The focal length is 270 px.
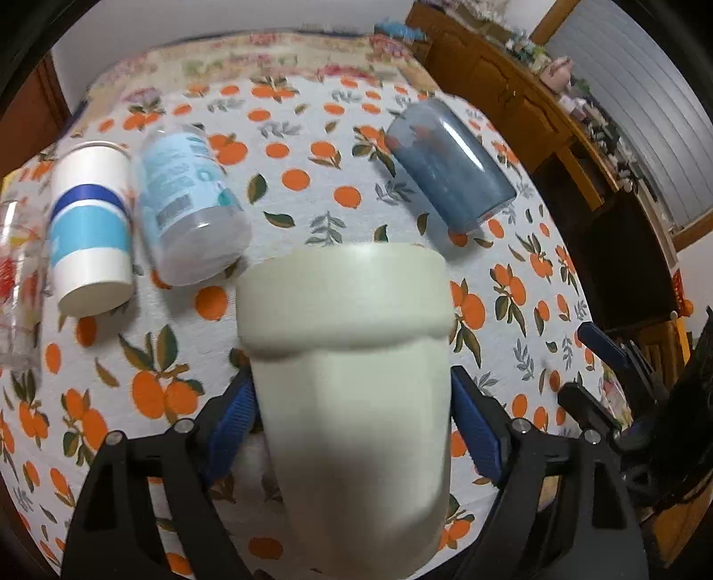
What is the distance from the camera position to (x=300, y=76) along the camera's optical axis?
0.753 feet

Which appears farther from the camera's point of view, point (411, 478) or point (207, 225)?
point (207, 225)

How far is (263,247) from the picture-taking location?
16.2 cm

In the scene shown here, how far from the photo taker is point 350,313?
0.256ft

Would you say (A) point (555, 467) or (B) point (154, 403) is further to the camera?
(B) point (154, 403)

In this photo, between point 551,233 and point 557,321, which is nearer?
point 557,321

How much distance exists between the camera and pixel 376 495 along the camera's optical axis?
0.07 metres

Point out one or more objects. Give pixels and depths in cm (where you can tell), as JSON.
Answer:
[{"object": "clear blue-labelled cup", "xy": [187, 209]}, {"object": "printed glass", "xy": [17, 277]}, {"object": "pale green cup", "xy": [351, 393], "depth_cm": 7.7}]

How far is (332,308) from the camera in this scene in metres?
0.08

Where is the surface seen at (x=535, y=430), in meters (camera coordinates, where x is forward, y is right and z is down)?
(0.067, 0.059, 0.044)

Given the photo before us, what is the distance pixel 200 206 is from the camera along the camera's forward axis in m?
0.10

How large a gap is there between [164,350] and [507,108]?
5.249ft

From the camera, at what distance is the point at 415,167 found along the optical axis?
0.19 meters

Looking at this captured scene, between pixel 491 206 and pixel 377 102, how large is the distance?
0.19 metres

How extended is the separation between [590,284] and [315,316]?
1.18m

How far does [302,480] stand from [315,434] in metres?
0.02

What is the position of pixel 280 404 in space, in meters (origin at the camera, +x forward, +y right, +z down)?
(0.084, -0.025, 0.036)

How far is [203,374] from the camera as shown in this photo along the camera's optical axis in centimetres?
13.0
